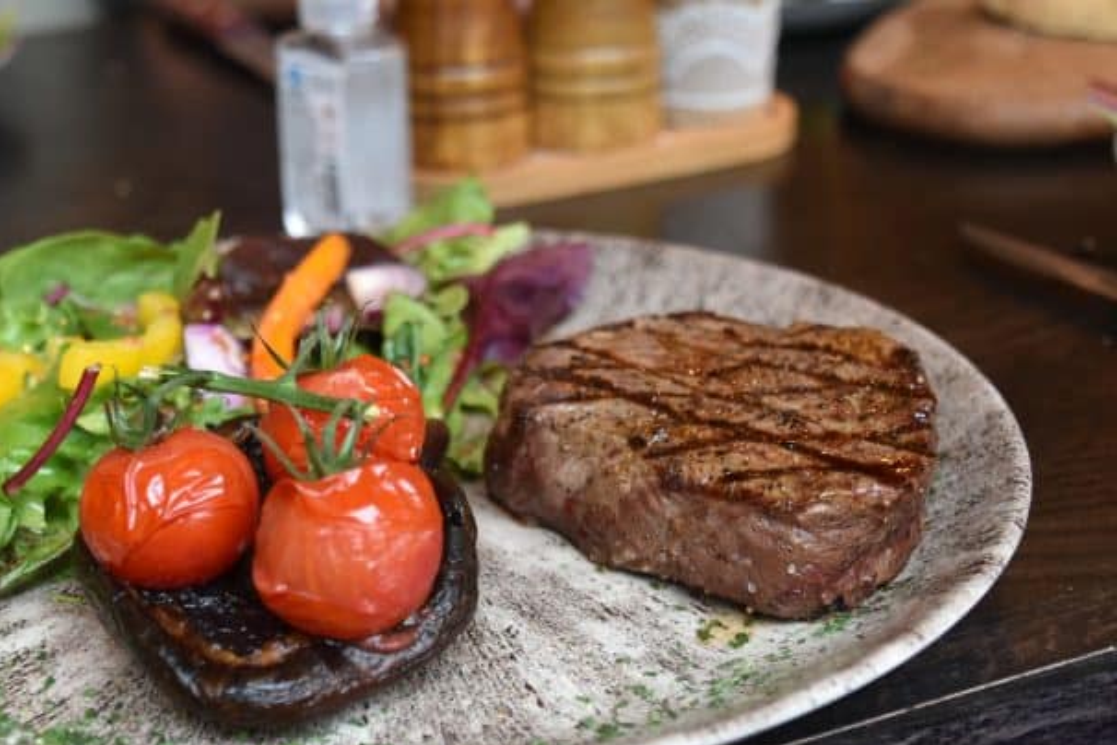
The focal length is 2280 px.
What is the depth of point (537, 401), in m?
0.53
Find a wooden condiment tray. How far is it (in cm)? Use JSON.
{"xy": [636, 159], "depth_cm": 77.1}
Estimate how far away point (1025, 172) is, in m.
0.76
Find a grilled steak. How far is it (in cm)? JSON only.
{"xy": [723, 456], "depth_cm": 49.6}
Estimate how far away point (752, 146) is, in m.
0.79
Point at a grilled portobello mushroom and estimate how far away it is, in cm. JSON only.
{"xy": [273, 651], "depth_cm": 45.3}
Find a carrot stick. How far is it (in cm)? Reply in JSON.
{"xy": [297, 305], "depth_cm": 58.8}
